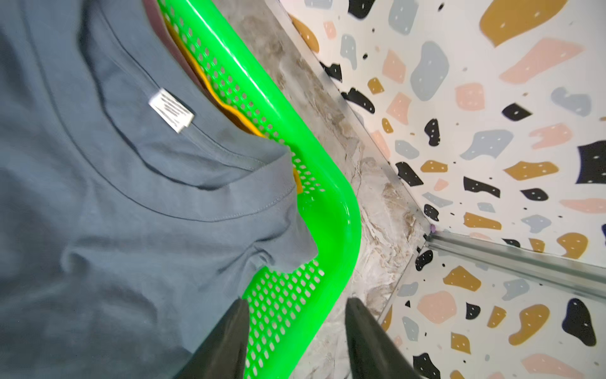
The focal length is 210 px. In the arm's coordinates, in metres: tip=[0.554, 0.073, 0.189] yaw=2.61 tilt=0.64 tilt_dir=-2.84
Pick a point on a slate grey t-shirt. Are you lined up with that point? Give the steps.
Slate grey t-shirt: at (146, 217)
Where the gripper would land if lowered vertically: (253, 255)
Error right in the picture ~ -0.075 m
Error up in the picture ~ 0.030 m
Picture right, in the arm's axes = (cos(yaw), sin(yaw)) = (cos(2.61), sin(2.61)) = (-0.862, 0.507)
Picture up, in the arm's axes = (-sin(yaw), cos(yaw)) = (-0.507, -0.862)
Move = error right * picture right + error up * picture up = -0.075 * (-0.862, 0.507) + 0.030 * (-0.507, -0.862) = (0.049, -0.064) m
Target = tip + move = (0.554, 0.073) + (0.049, -0.064) = (0.603, 0.009) m
Length of the move = sqrt(0.049**2 + (-0.064)**2) = 0.081 m
Lined up (within 0.02 m)? 0.081 >= 0.02, so no
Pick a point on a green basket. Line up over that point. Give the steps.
Green basket: at (291, 300)
Where the gripper would land if lowered vertically: (253, 255)
Error right in the picture ~ 0.039 m
Error up in the picture ~ -0.048 m
Picture right, in the arm's axes = (cos(yaw), sin(yaw)) = (cos(2.61), sin(2.61)) = (-0.862, 0.507)
Picture up, in the arm's axes = (-sin(yaw), cos(yaw)) = (-0.507, -0.862)
Move = error right * picture right + error up * picture up = 0.039 * (-0.862, 0.507) + (-0.048) * (-0.507, -0.862) = (-0.009, 0.061) m
Target = tip + move = (0.554, 0.073) + (-0.009, 0.061) = (0.545, 0.134) m
Length of the move = sqrt((-0.009)**2 + 0.061**2) = 0.062 m
Lined up before moving (within 0.02 m)? 0.062 >= 0.02, so no
